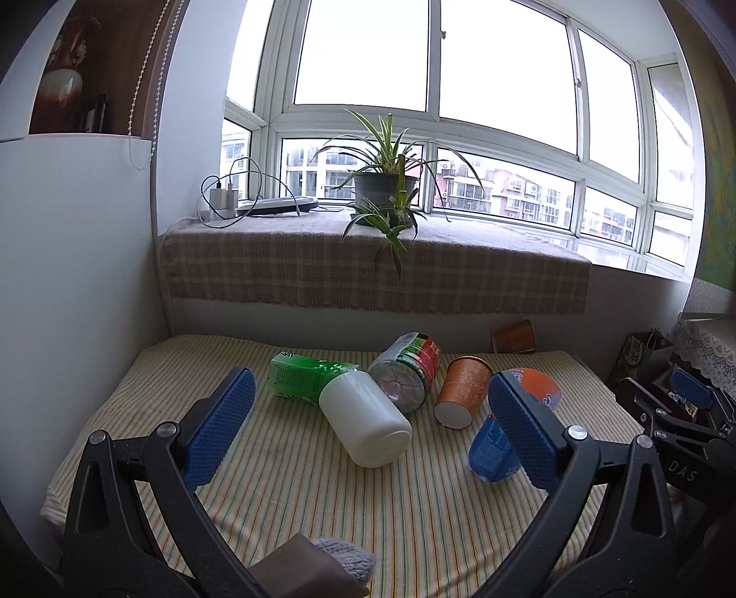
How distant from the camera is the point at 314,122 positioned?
102.7 cm

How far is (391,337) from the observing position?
0.54 meters

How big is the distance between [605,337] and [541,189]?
936 millimetres

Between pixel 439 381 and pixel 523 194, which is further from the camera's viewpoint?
pixel 523 194

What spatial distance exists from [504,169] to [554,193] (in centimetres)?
33.5

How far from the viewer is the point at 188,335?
480 mm

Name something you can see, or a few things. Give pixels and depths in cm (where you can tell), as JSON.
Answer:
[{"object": "striped mattress", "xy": [285, 497], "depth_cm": 21.7}, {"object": "red-and-green labelled jar", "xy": [405, 373], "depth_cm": 32.4}, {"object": "orange patterned cup", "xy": [460, 391], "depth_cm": 31.9}, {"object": "white cup", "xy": [366, 421], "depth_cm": 25.5}, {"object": "green wrapped cup", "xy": [299, 377], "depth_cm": 33.6}, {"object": "potted plant", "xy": [384, 189]}]

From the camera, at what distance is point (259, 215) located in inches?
26.46

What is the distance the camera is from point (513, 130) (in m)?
1.10

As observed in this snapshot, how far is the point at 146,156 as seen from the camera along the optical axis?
0.37 metres

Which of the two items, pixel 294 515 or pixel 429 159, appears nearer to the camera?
pixel 294 515

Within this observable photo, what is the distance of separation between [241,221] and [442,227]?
472 millimetres

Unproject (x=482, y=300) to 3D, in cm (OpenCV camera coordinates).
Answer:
(21.9, 1.5, 51.5)

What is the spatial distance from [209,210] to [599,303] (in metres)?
0.99

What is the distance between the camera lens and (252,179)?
3.472 ft

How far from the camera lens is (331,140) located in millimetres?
1106

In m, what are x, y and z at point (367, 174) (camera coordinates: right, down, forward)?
(-0.002, -0.247, 0.558)
